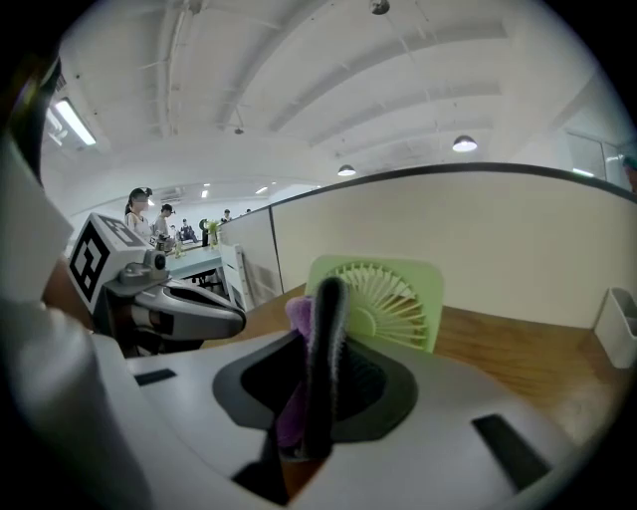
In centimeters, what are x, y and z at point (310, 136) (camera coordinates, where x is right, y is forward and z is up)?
(-31.0, 394.6, 365.3)

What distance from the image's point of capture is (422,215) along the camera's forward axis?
25.3 centimetres

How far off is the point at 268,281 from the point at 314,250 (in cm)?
48.4

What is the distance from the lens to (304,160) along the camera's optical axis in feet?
14.418

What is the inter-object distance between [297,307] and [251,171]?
477.0 cm

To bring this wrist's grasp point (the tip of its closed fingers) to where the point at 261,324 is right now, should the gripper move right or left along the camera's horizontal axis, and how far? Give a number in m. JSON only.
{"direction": "left", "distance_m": 0.112}

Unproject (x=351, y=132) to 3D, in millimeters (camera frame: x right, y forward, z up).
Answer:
(966, 3780, 3708)

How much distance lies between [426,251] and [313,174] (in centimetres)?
521.9

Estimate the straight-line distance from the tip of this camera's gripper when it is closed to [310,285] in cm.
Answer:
5.7

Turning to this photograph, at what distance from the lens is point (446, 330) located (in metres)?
0.193

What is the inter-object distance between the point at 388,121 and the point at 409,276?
5.174 metres

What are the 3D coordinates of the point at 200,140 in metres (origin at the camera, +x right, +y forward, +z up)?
(-3.061, 2.673, 2.921)

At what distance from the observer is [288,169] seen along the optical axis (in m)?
4.255

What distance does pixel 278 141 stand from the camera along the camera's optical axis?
148.41 inches

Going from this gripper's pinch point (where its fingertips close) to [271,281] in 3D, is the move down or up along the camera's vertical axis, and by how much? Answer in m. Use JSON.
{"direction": "down", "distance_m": 0.097}

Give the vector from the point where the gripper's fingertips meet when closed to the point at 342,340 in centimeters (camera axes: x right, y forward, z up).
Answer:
(2.0, -2.8, 0.4)

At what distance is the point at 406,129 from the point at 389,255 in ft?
17.702

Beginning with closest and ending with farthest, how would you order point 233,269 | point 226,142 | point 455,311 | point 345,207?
point 455,311 < point 345,207 < point 233,269 < point 226,142

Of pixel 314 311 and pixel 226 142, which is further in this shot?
pixel 226 142

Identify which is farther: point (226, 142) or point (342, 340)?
point (226, 142)

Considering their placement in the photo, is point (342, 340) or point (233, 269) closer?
point (342, 340)

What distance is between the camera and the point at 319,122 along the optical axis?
11.025 feet

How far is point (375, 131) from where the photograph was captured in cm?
366.5

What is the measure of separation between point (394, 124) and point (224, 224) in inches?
196.57

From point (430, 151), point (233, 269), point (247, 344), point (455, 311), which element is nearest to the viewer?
point (247, 344)

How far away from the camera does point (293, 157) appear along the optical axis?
4191 millimetres

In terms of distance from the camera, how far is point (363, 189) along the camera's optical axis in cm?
32.7
